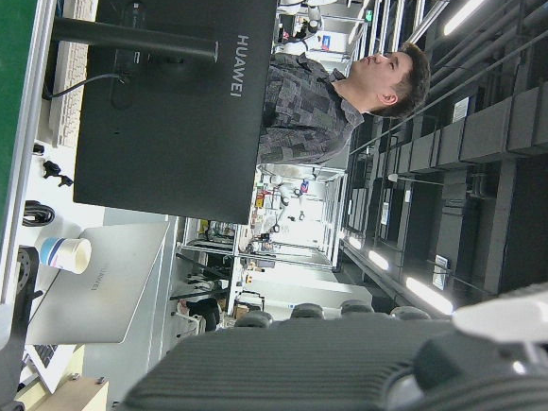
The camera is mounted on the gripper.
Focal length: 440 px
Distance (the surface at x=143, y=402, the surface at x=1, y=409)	861 mm
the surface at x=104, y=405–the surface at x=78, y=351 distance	144 mm
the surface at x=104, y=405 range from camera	1030 mm
